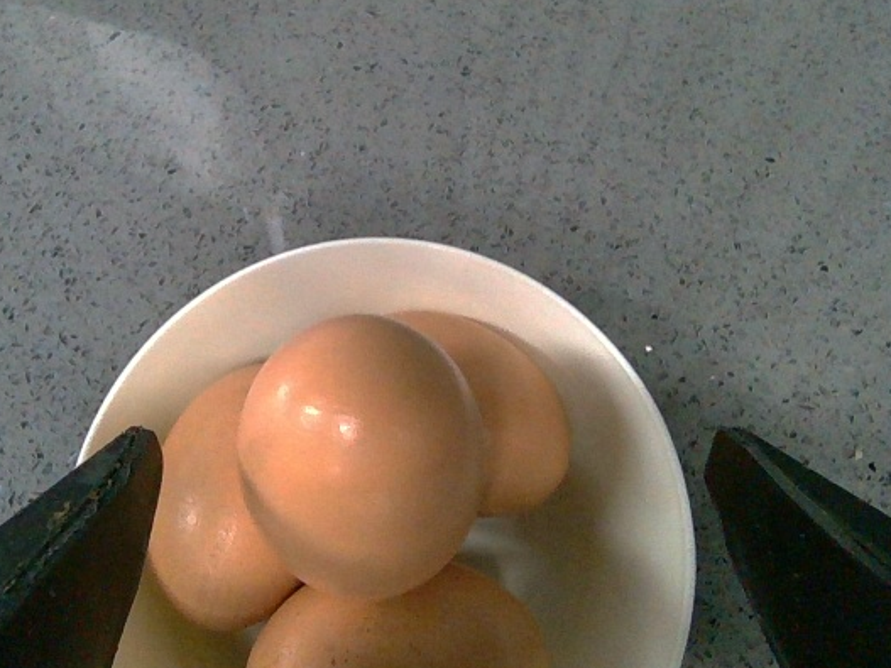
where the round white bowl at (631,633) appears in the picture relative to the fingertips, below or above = below
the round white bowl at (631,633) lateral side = right
